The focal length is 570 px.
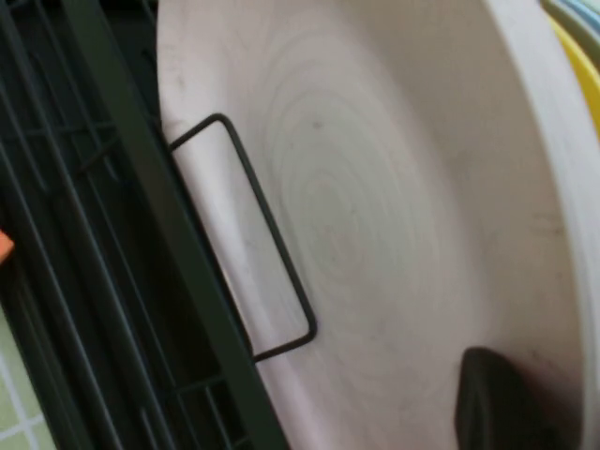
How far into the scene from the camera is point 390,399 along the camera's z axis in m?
0.162

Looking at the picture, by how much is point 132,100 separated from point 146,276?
9.8 centimetres

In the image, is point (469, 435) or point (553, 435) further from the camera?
point (469, 435)

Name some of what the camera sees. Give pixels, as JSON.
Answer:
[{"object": "plate", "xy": [374, 205]}]

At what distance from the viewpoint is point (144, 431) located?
0.213 m

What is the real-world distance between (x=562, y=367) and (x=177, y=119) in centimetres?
15.5

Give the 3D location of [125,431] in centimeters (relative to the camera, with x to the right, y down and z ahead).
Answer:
(-6.3, 7.0, 20.7)

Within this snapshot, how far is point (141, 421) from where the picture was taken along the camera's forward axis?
213mm

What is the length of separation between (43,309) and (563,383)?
17.6 cm

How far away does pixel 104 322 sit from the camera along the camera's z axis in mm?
215

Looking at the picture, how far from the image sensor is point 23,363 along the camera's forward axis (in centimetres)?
20.7

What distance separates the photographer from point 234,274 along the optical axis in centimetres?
21.0

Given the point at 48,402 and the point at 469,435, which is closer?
the point at 469,435

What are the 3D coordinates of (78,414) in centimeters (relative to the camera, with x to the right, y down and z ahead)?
(-7.8, 6.3, 20.4)

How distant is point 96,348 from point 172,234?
86 mm

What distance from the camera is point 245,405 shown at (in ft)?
0.466

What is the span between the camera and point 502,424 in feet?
0.282

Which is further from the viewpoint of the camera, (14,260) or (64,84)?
(64,84)
